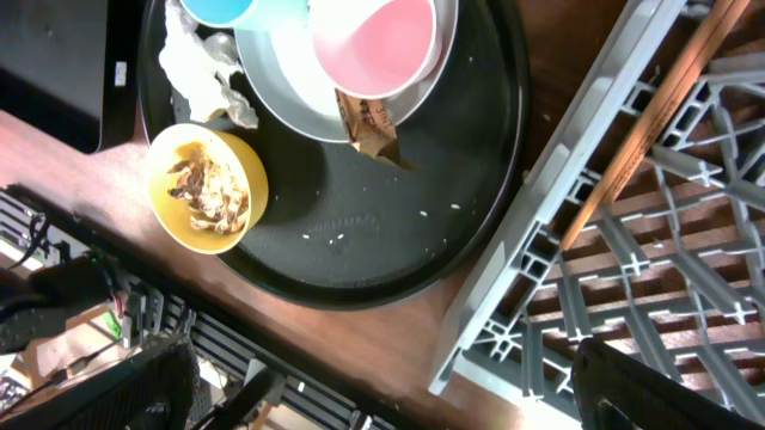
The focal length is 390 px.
Ignoring left-right and up-down, how far ahead of the fingers along the approach axis is the light-blue cup in cm? A rough figure will do.
About 21 centimetres
Ignoring left-right and up-down, how far ahead of the fingers along the approach axis is the grey plate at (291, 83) in cm? A rough figure will do.
About 29 centimetres
How should I move, left or right, to get my gripper in line with the light-blue cup?
Left
What planar nudge makes the fingers point straight at the grey plate in cm? A rough figure will do.
Left: 8 centimetres, then up: 3 centimetres
camera image wise should i go up or down to be aiming at the light-blue cup
Up
